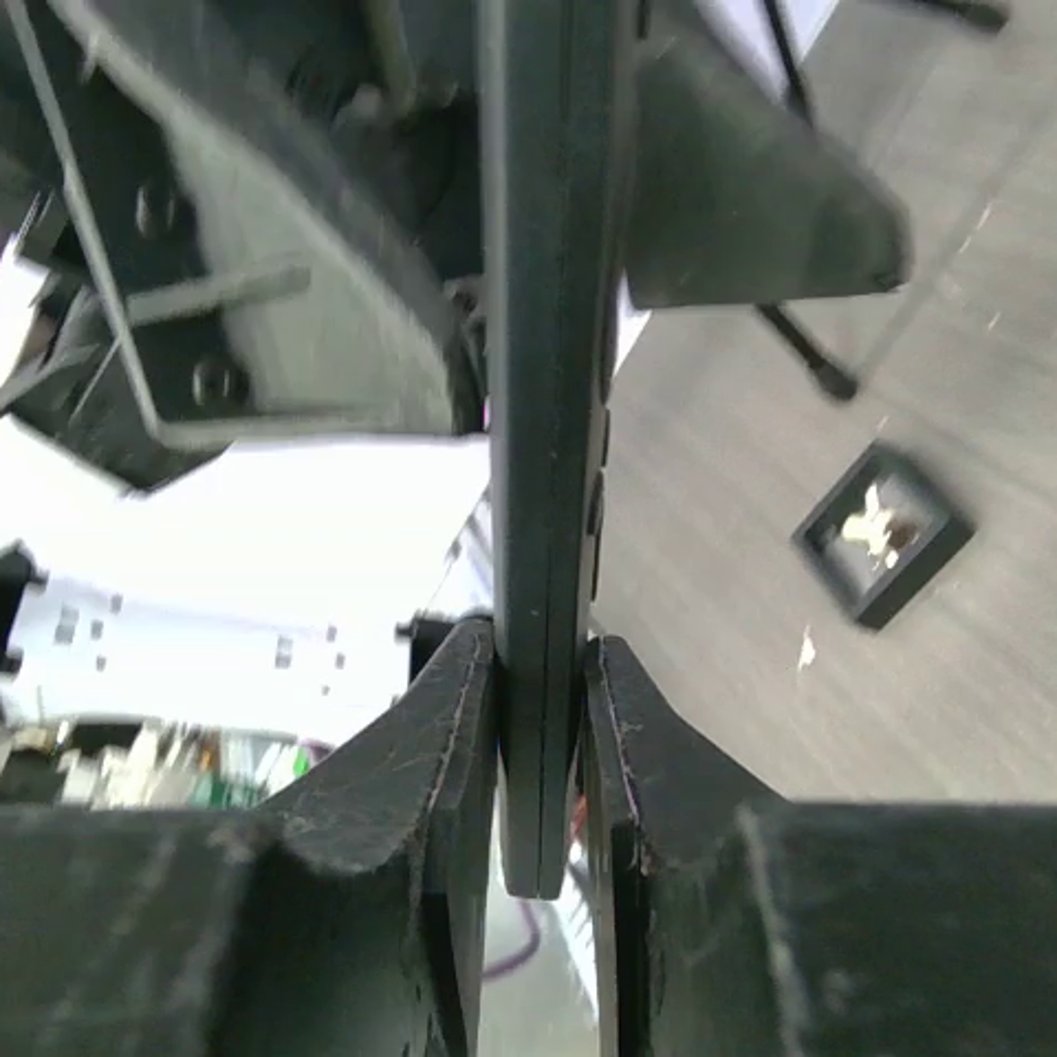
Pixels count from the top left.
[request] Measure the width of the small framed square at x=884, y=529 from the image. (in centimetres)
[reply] 7.0 centimetres
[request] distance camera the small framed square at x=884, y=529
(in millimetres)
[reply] 460 millimetres
